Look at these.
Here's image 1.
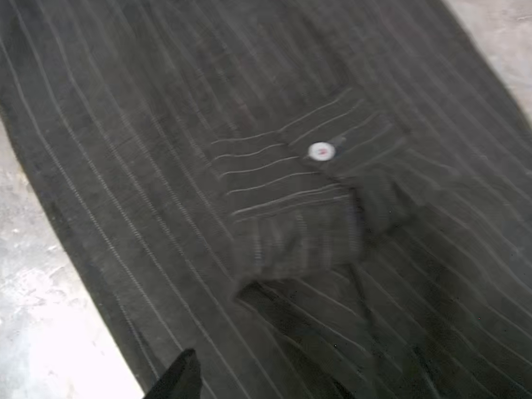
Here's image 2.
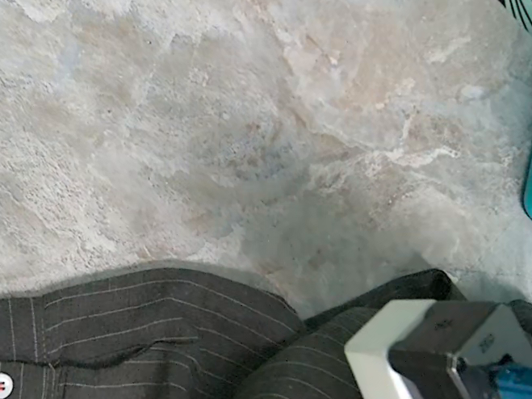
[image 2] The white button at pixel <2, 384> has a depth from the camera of 24.3 centimetres.
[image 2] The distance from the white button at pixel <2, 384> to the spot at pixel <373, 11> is 41.0 centimetres.
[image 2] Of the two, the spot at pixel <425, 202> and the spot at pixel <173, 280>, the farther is the spot at pixel <425, 202>.
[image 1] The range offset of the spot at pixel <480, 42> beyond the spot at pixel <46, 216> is 5.6 centimetres.
